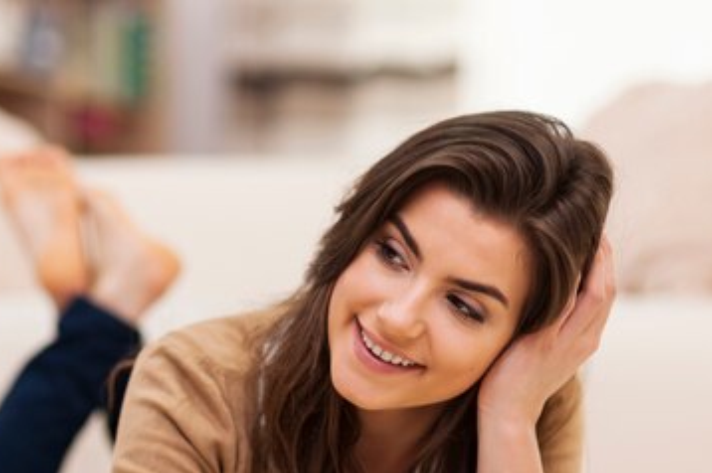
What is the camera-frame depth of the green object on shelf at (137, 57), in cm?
487.5
